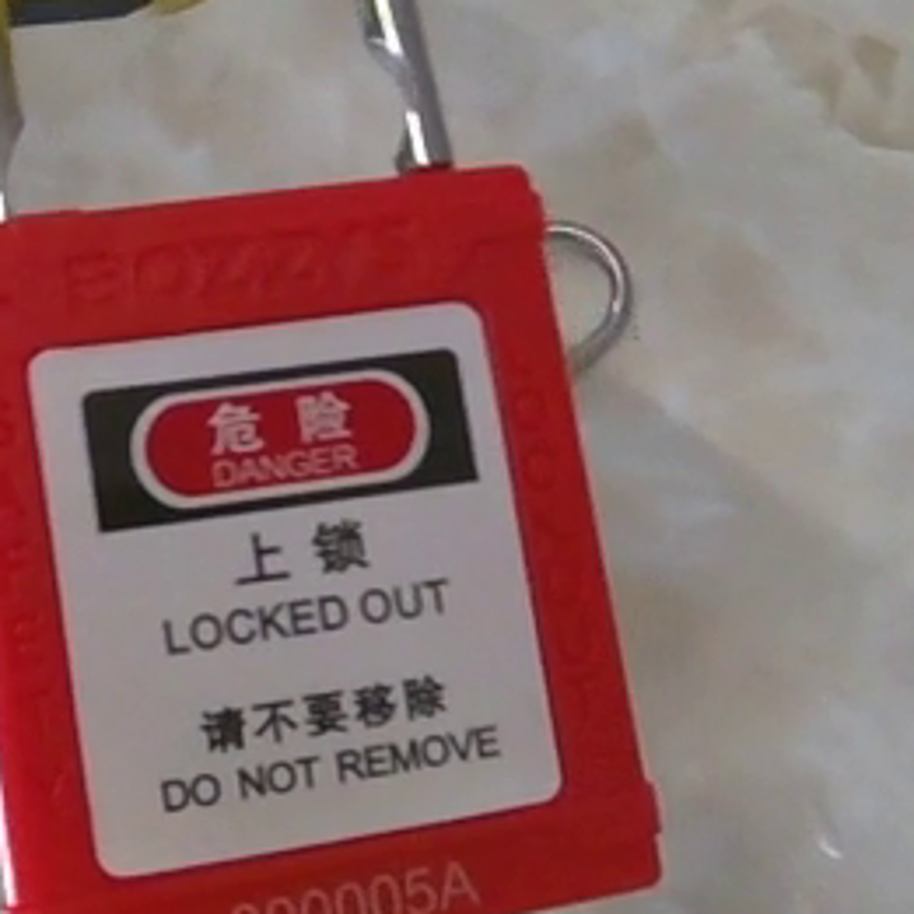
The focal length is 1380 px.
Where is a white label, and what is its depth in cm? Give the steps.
Pixel: (302, 635)
Opposite edges: (249, 330), (333, 837)
Apparent size = √((333 - 249)² + (837 - 330)²) = 514 px
Physical size ≈ 3.0 cm
Distance from the camera = focal length × physical size / apparent size = 1380 × 3.0 / 514 = 8.1 cm
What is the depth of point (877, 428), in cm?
24.5
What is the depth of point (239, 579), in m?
0.079
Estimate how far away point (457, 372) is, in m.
0.083
